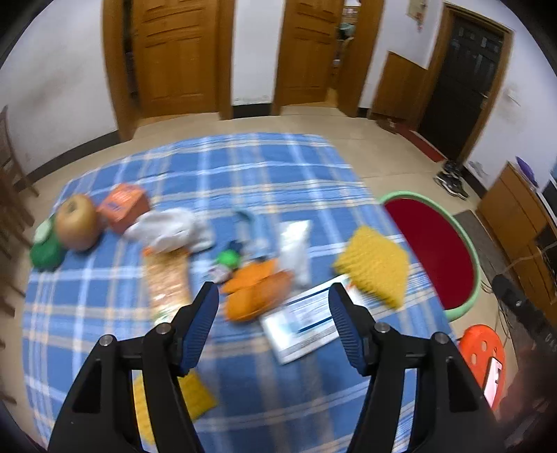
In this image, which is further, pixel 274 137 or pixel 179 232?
pixel 274 137

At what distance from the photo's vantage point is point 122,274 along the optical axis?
0.185 m

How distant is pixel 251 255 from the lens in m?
0.218

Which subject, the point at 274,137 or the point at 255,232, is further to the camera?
the point at 274,137

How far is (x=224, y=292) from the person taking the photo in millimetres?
188

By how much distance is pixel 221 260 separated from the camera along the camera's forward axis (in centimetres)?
19.1

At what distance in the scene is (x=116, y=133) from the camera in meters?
1.268

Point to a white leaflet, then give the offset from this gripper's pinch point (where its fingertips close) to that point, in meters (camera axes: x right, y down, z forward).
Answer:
[306,322], offset (0.026, 0.041, 0.032)

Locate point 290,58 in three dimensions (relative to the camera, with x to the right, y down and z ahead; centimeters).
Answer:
(14.1, -161.8, 152.6)

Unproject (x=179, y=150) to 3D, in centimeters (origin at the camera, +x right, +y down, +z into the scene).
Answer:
(-16.3, -13.6, 32.0)

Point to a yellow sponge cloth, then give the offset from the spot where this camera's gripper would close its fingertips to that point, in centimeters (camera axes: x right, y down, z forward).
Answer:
(374, 265), offset (10.2, 0.1, 7.2)

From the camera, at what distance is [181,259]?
19.0 cm

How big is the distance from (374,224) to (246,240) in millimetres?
168

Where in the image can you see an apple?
[77,223]

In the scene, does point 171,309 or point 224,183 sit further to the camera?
point 224,183

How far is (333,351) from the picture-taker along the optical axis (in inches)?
6.49

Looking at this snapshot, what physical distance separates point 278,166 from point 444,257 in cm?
38.0

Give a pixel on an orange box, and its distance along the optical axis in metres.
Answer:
(124, 207), 0.187 metres

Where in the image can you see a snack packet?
(167, 279)

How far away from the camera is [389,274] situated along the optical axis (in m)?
0.198

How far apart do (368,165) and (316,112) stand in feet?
3.088

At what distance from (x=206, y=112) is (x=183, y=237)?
1948 millimetres

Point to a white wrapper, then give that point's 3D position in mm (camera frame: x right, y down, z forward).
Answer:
(296, 249), at (19, 18, 197)
